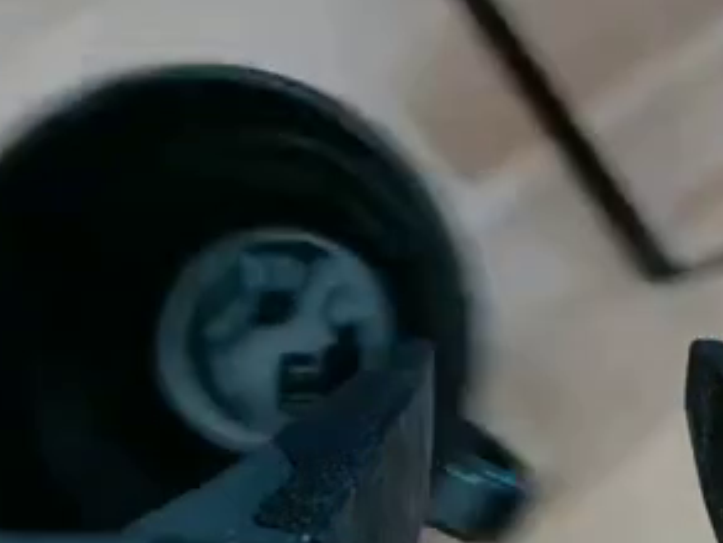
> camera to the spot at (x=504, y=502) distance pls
186 millimetres
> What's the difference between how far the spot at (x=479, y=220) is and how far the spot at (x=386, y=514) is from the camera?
161 millimetres
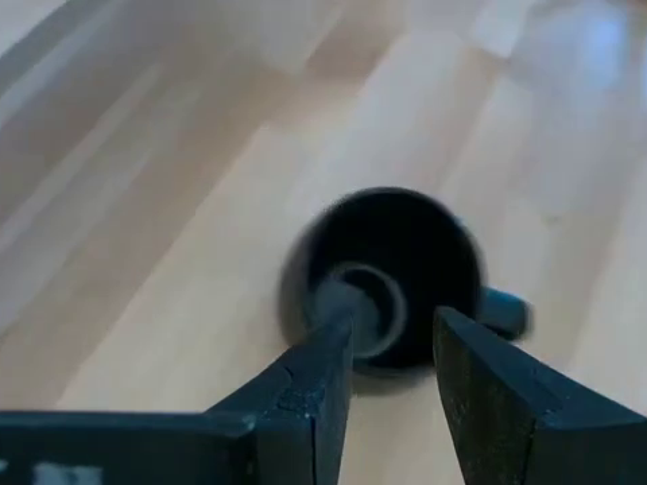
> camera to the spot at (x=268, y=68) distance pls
342 millimetres
